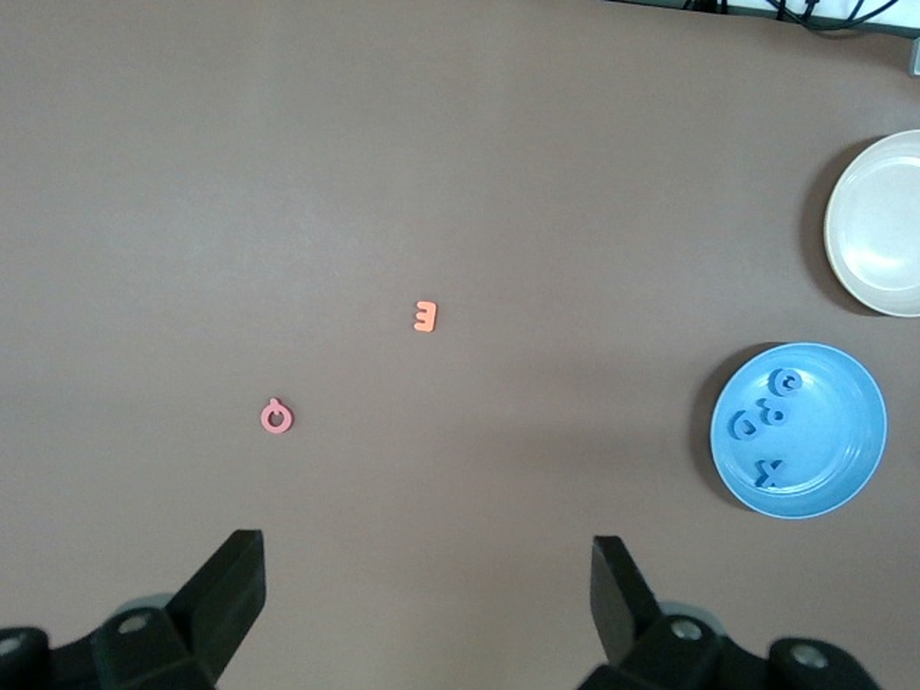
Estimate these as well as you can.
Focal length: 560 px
**Question:** width of the blue plate at (x=799, y=420)? Answer in inches. Answer in JSON.
**Answer:** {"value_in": 7.8}

**Question:** What's the distance to the blue plate at (x=799, y=420) from the camera position? Answer in inches. Answer in JSON.
**Answer:** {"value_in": 24.9}

